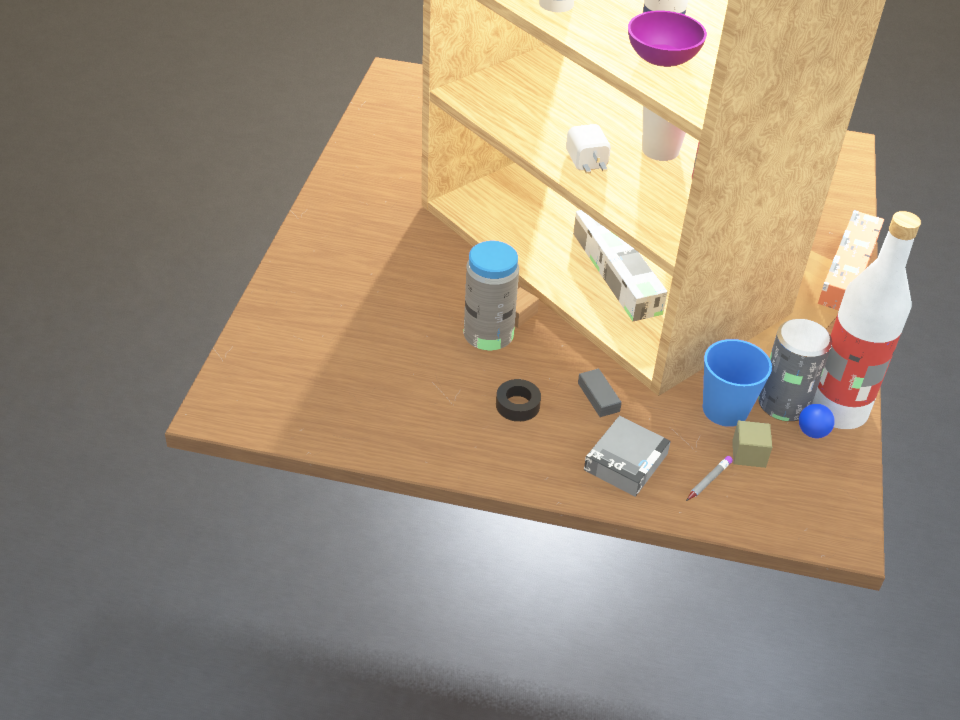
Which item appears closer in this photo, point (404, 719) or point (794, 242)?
point (794, 242)

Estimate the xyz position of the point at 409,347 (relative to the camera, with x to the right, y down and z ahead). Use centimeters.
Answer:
(-9.3, -1.6, 159.1)

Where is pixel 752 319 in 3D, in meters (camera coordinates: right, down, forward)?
(0.359, -0.053, 1.595)

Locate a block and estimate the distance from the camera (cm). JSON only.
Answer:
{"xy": [599, 392], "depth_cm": 151.9}

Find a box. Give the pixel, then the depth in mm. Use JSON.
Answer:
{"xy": [850, 257], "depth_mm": 1699}

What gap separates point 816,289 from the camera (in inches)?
67.18

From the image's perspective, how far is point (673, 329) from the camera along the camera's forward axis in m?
1.463

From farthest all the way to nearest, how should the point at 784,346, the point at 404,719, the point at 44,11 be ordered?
1. the point at 44,11
2. the point at 404,719
3. the point at 784,346

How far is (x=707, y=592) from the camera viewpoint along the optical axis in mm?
2133

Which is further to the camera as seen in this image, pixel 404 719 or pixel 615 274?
pixel 404 719

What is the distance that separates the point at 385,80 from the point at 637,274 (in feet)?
2.215

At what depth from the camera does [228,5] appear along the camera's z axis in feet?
11.652

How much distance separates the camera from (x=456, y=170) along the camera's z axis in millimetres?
1790

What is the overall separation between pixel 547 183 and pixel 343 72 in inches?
75.68

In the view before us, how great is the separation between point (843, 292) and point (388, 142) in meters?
0.743

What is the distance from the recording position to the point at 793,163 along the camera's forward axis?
1.420 m

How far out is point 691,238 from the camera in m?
1.364

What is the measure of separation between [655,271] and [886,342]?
0.377 meters

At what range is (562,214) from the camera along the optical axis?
1.781m
